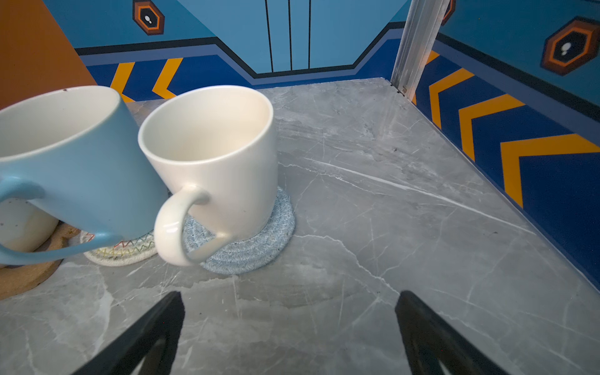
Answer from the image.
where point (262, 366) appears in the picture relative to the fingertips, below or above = below
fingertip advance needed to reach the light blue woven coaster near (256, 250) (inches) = 3.0
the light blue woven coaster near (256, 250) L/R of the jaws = left
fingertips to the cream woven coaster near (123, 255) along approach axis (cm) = 7.9
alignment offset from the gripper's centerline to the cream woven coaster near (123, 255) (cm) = left by 14.7, down by 5.1
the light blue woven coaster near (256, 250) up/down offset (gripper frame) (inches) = down by 1.8
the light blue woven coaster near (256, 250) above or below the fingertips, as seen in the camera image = above
